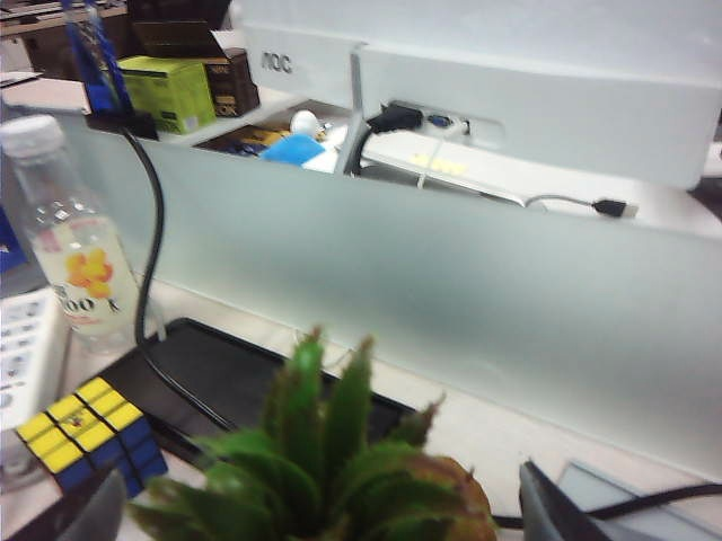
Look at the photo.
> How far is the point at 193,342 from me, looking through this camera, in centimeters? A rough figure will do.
47 cm
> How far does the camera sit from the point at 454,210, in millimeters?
324 mm
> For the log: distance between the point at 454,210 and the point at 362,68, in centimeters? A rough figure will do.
25 cm
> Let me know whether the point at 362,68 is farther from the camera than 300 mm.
yes
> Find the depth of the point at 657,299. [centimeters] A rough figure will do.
28 cm
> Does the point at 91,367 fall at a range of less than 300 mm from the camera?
no
